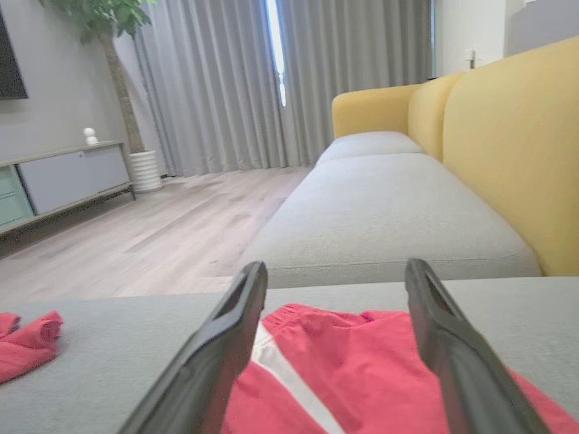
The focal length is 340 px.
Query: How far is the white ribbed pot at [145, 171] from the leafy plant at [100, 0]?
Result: 130.9 cm
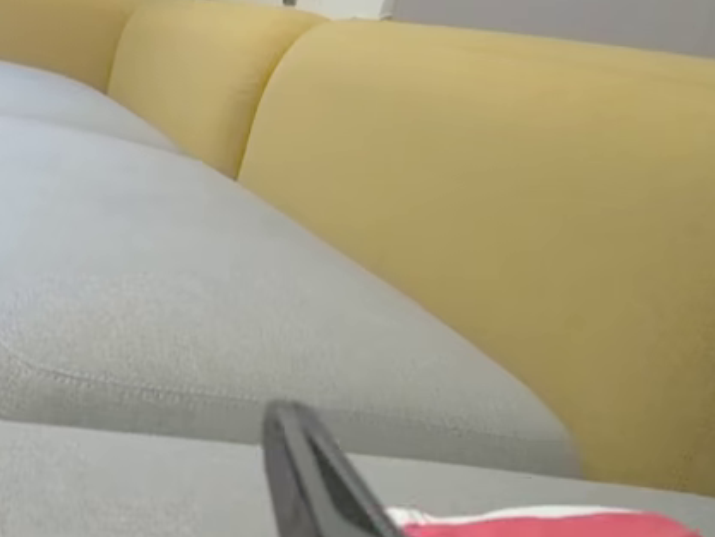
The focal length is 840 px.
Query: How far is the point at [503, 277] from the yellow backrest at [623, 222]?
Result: 14.8 cm
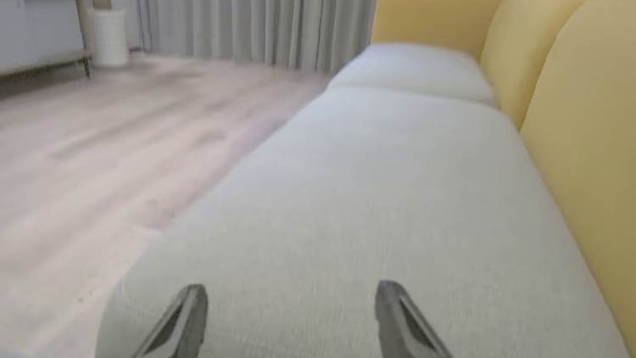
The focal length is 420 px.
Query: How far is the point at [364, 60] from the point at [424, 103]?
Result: 70.1 cm
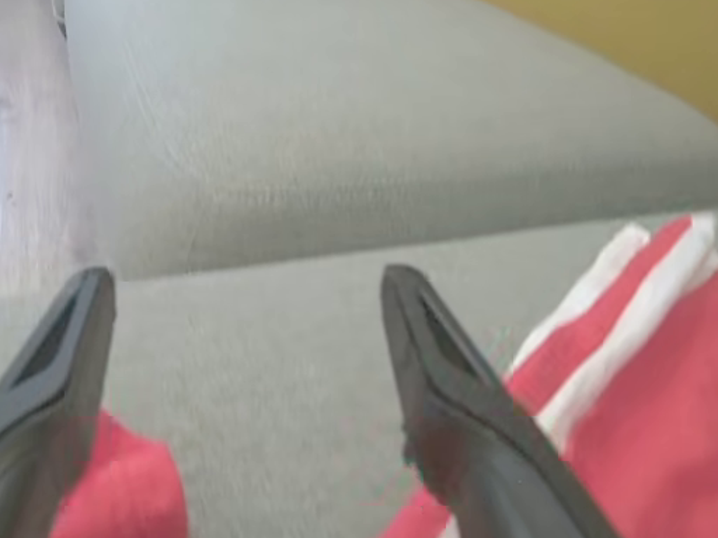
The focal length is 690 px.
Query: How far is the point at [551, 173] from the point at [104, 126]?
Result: 41.9 cm
